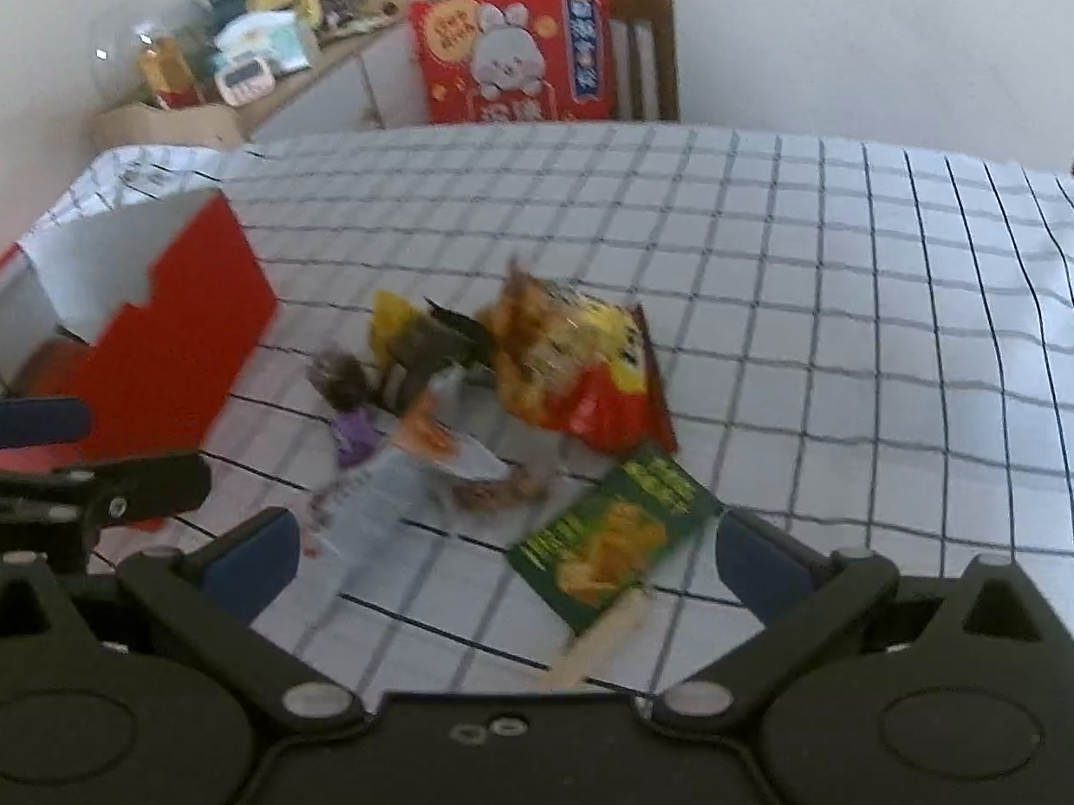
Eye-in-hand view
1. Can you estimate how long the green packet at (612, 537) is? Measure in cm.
8.6 centimeters
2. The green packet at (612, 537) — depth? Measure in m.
0.266 meters
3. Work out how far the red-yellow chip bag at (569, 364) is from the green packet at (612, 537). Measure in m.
0.079 meters
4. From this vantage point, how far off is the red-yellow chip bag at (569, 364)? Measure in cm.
28.9 centimeters
